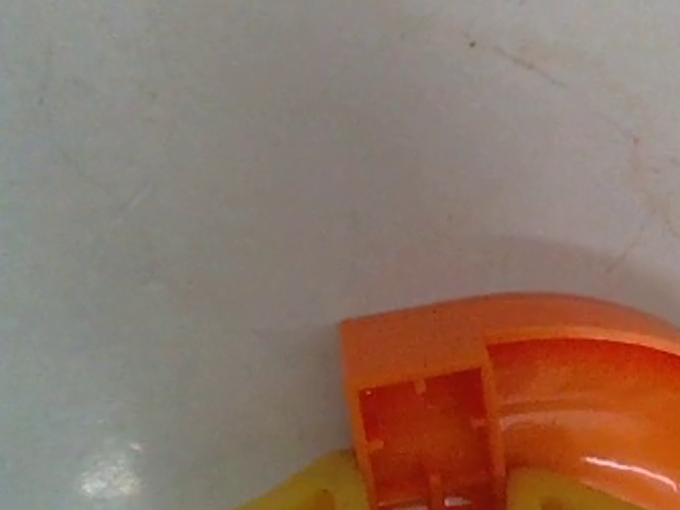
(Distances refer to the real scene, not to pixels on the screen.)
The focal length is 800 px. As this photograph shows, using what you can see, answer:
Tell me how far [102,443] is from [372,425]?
0.035 metres

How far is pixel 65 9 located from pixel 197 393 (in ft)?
0.154

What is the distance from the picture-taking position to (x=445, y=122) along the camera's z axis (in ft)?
0.309

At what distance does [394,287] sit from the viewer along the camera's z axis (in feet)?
0.325

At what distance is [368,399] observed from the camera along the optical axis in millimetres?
90

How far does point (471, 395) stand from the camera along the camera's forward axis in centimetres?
8.9

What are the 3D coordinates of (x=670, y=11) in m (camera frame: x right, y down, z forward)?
(0.040, -0.030, 0.092)

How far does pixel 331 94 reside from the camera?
9.3cm

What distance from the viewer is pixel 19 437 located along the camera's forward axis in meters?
0.102

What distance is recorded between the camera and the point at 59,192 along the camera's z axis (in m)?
0.094

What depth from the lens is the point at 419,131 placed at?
0.094 m

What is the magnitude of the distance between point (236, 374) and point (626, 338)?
0.155 ft

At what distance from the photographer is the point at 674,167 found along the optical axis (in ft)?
0.317

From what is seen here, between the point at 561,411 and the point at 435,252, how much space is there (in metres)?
0.025

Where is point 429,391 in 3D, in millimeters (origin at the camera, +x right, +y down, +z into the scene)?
(10, 15, 90)

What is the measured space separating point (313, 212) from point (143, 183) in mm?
20

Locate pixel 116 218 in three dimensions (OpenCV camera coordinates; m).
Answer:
(-0.025, -0.004, 0.095)

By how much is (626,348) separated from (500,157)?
0.028 meters
